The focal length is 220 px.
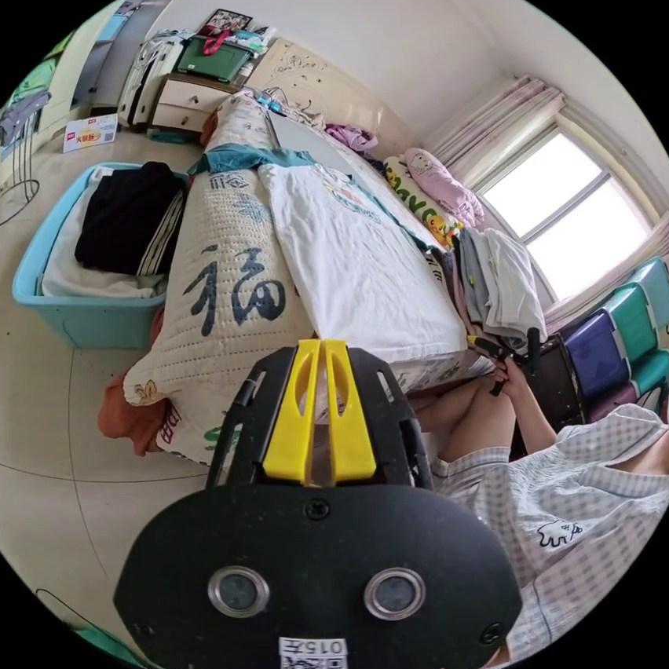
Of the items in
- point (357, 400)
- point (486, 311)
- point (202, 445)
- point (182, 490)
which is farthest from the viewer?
point (486, 311)

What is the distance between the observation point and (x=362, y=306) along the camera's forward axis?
10.49 inches

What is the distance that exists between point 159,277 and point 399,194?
66.10 inches

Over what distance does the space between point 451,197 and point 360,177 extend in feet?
2.67

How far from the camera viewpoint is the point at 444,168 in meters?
1.35

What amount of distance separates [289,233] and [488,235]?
2.364 feet

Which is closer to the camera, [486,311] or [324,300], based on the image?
[324,300]

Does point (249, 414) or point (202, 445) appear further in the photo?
point (202, 445)

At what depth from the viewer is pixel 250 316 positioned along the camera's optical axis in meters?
0.18

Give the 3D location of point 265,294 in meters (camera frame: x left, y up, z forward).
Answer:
(0.062, 0.037, 0.192)

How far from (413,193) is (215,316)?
175.0cm

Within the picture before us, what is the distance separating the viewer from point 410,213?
3.972 ft

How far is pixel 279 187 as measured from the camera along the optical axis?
313 millimetres

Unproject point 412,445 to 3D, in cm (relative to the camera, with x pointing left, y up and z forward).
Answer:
(-2.7, -3.8, 6.8)

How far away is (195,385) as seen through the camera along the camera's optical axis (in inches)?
6.83

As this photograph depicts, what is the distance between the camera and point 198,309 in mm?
167

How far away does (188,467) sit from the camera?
405mm

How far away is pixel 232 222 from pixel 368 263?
214 millimetres

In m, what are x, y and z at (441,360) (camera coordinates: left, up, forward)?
(-0.244, -0.057, 0.466)

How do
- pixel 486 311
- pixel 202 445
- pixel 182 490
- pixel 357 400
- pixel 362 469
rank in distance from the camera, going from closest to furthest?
pixel 362 469 < pixel 357 400 < pixel 202 445 < pixel 182 490 < pixel 486 311

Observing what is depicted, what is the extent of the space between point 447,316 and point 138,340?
2.435 ft

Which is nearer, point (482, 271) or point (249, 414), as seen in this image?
point (249, 414)

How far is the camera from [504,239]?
1.962ft
